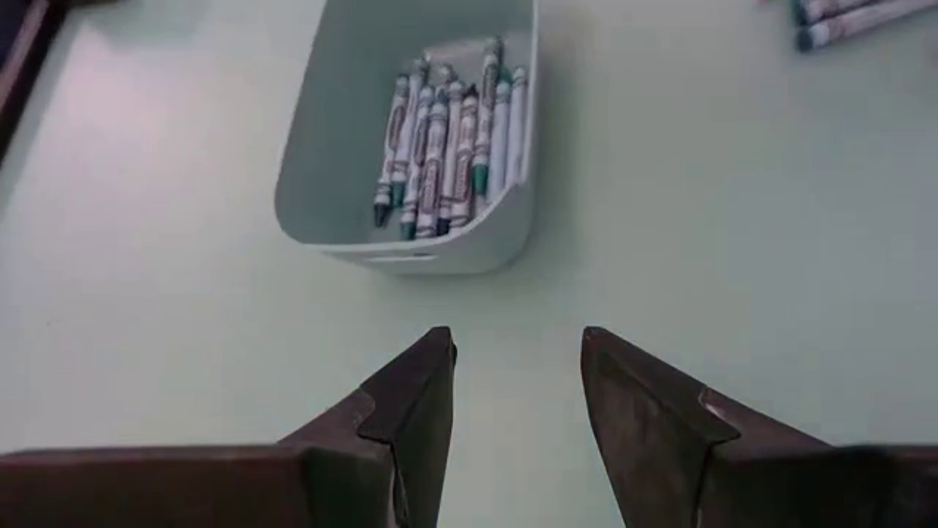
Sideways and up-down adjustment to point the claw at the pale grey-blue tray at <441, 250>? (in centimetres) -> left: 2.2 and up: 0.3
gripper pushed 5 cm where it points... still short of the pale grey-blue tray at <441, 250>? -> yes
